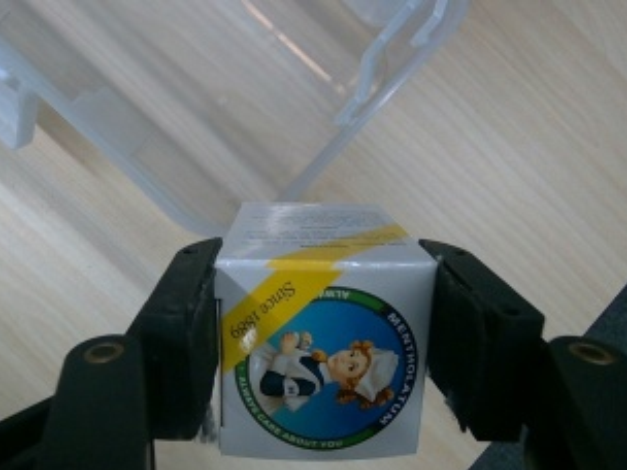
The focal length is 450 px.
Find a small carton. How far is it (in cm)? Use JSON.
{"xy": [320, 330], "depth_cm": 8.5}
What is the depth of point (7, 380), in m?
0.292
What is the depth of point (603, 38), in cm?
32.8
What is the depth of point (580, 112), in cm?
32.7
